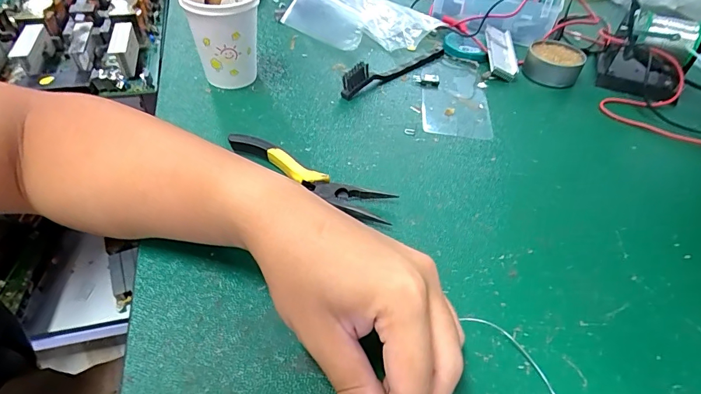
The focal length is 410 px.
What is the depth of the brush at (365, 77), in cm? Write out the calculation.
Edge pixels: (340, 95), (443, 49)
Physical span across the view ≈ 12.9 cm
Apparent span = sqrt((443 - 340)^2 + (95 - 49)^2) = 113 px
Depth = focal length * physical span / apparent span = 410 * 12.9 / 113 = 46.8 cm
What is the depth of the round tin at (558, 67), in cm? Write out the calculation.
Edge pixels: (526, 52), (581, 71)
Physical span across the view ≈ 6.9 cm
Apparent span = sqrt((581 - 526)^2 + (71 - 52)^2) = 58 px
Depth = focal length * physical span / apparent span = 410 * 6.9 / 58 = 48.8 cm
